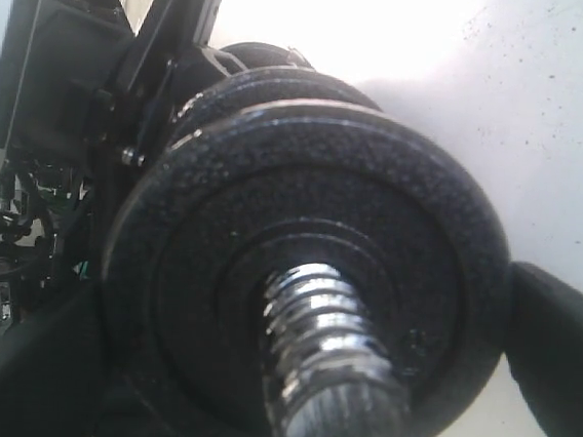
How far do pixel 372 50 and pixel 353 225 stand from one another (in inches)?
8.85

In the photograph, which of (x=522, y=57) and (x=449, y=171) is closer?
(x=449, y=171)

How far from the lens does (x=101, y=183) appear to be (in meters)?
0.219

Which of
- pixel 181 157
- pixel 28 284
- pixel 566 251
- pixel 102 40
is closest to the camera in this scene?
pixel 181 157

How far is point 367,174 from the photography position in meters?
0.085

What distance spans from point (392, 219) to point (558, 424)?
0.044 metres

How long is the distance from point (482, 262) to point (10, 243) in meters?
1.758

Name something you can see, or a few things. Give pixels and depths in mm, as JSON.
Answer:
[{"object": "black plate", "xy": [376, 204], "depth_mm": 87}]

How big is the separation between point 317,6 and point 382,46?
0.106 metres

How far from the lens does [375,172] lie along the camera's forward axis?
0.278ft

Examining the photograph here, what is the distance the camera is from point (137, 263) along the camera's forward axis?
0.289 ft

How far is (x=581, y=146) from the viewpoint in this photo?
16.4cm

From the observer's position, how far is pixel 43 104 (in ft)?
0.684

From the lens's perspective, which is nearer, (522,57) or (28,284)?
(522,57)

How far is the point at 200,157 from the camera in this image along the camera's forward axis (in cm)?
8.2

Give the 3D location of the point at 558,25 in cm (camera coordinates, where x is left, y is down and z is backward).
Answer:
(-9.5, -6.9, -17.8)

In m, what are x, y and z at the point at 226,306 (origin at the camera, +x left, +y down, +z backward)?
(0.012, 0.016, -0.091)

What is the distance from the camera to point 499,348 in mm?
97
